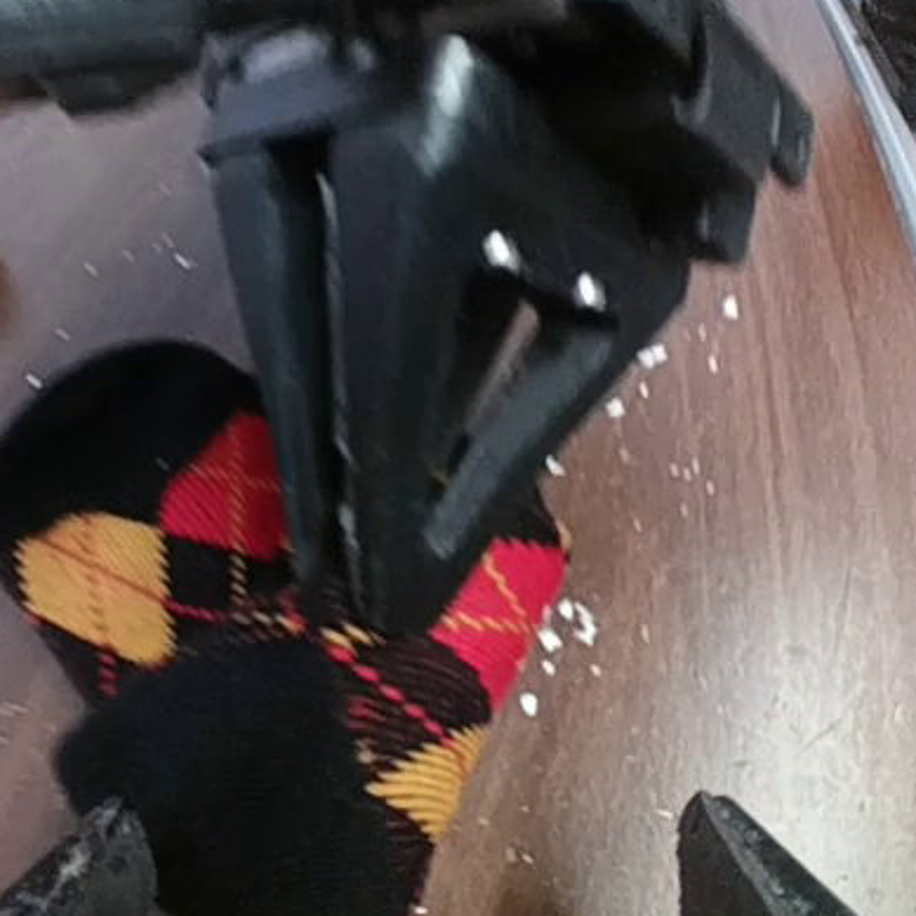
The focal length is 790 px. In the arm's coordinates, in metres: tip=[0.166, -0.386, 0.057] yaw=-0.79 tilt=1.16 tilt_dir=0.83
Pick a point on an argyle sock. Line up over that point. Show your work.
Argyle sock: at (288, 747)
Going straight down, the gripper lands at: (428, 866)
Error right in the image ~ -0.018 m
Error up in the image ~ 0.015 m
Image right, in the arm's axes = (cos(yaw), sin(yaw)) = (cos(-0.79), sin(-0.79)) = (0.704, -0.710)
Image up, in the arm's axes = (-sin(yaw), cos(yaw)) = (0.710, 0.704)
Move = error right * image right + error up * image up = -0.018 * (0.704, -0.710) + 0.015 * (0.710, 0.704) = (-0.002, 0.023) m
Goal = tip + move = (0.166, -0.386) + (-0.002, 0.023) = (0.164, -0.363) m
Length of the move = sqrt((-0.002)**2 + 0.023**2) = 0.023 m
Lined up already (within 0.02 m)? 0.023 >= 0.02, so no
